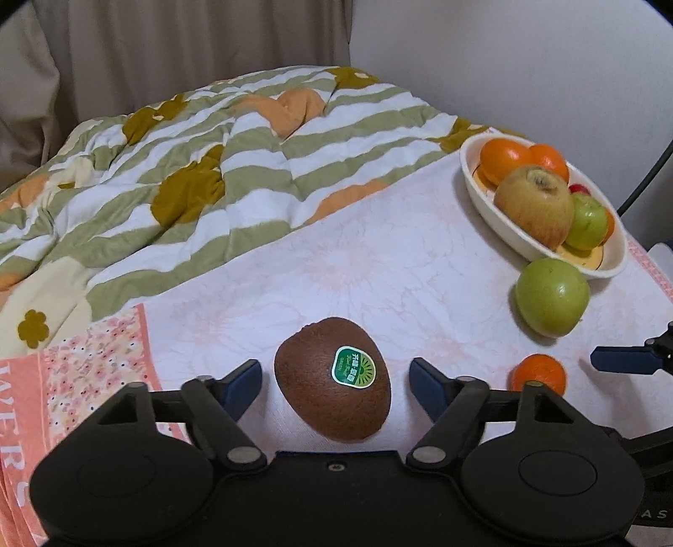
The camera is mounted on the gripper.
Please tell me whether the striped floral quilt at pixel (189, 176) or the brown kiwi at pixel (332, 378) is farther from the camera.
the striped floral quilt

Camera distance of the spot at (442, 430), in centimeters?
7.2 centimeters

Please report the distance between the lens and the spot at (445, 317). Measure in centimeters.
19.7 centimeters

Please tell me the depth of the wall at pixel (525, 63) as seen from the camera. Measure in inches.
21.9 inches

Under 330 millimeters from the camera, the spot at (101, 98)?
no

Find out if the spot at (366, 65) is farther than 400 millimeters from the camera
yes

